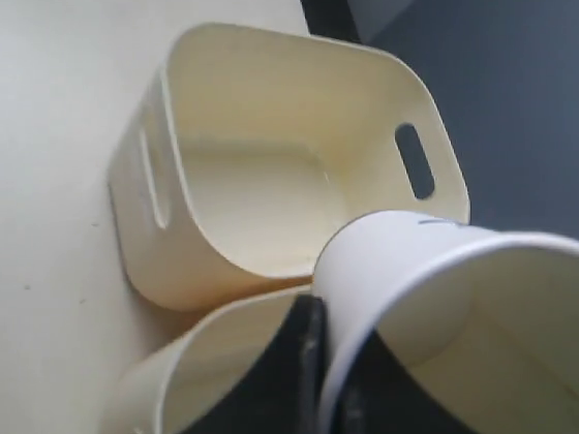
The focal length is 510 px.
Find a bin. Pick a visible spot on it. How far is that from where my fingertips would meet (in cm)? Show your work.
Where the fingertips would meet: pixel (327, 331), depth ≈ 12.0 cm
Bin: pixel (267, 138), depth ≈ 48.5 cm
Forward = object depth − fingertip depth = 48.5 − 12.0 = 36.5 cm
Right of the fingertips ≈ -5.9 cm
Down from the fingertips ≈ -8.7 cm
Straight-line distance = √(forward² + right² + down²) = √(36.5² + (-5.9)² + (-8.7)²) = 38.0 cm
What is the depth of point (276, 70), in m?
0.41
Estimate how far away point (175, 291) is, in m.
0.33
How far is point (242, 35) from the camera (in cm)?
36.1
